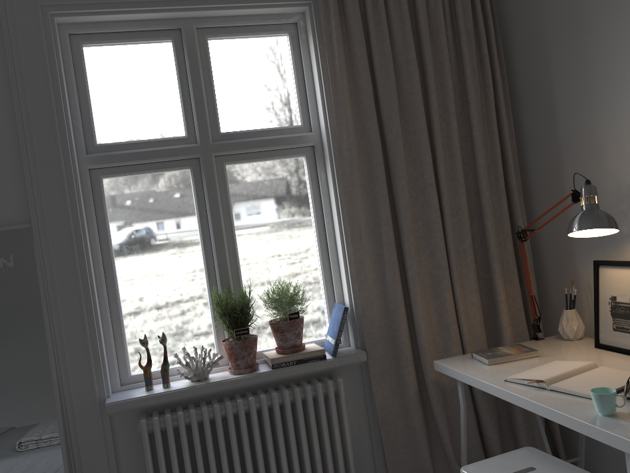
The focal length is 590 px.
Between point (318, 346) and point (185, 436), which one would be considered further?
point (318, 346)

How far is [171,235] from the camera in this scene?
2542mm

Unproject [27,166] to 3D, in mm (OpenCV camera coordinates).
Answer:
(-1107, -268, 2260)

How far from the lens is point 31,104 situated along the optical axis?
227 centimetres

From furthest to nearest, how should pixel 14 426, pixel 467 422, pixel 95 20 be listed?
pixel 467 422
pixel 95 20
pixel 14 426

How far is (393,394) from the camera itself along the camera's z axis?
258 centimetres

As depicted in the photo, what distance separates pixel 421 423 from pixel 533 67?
1623 millimetres

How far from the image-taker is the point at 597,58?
7.38ft

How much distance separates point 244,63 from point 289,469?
5.87 ft

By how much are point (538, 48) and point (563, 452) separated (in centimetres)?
177

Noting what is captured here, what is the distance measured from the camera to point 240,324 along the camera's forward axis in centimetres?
246

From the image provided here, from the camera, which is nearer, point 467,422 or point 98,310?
point 98,310

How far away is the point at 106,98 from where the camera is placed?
97.7 inches

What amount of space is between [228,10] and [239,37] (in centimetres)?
14

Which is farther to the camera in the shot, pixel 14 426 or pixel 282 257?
pixel 282 257

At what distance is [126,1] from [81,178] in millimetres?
737

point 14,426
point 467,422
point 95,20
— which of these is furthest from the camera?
point 467,422

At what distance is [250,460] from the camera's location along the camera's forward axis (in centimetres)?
236

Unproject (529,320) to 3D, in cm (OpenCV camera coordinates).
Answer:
(98, 38, 270)

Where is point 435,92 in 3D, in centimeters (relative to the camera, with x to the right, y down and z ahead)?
(53, -63, 261)

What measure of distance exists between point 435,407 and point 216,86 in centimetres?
168

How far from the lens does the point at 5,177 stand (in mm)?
2264

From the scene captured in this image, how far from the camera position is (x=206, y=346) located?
2.57m
